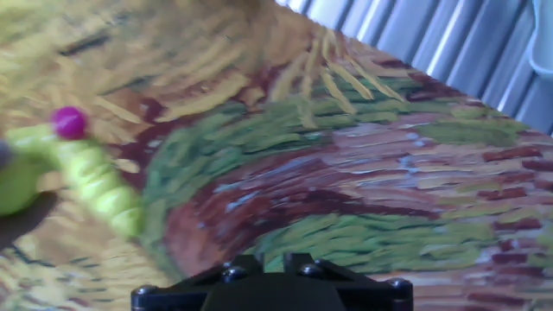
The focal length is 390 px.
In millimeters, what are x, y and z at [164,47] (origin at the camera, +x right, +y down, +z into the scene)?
(-120, -110, 411)

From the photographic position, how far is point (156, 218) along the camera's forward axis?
0.407 meters

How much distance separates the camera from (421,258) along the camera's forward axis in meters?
0.382

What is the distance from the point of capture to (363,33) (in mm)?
395

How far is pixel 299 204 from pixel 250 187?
53mm

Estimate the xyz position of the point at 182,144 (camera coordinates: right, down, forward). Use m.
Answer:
(-0.101, -0.008, 0.407)

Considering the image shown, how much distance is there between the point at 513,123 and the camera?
0.379 meters

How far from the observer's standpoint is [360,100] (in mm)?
392

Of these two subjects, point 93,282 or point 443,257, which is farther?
point 93,282

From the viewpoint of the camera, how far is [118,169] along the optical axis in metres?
0.412

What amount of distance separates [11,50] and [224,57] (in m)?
0.237

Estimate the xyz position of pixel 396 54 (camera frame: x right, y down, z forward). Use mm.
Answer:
(117, -97, 392)

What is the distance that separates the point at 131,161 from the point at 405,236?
0.950 ft

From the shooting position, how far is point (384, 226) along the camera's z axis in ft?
1.267

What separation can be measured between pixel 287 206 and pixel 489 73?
23.7cm

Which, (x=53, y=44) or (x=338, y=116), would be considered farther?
(x=53, y=44)

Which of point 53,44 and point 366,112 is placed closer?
point 366,112

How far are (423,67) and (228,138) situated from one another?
209 mm

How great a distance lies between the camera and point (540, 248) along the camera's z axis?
0.373 meters

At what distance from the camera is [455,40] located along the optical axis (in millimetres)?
388

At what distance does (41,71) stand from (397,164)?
0.387 metres
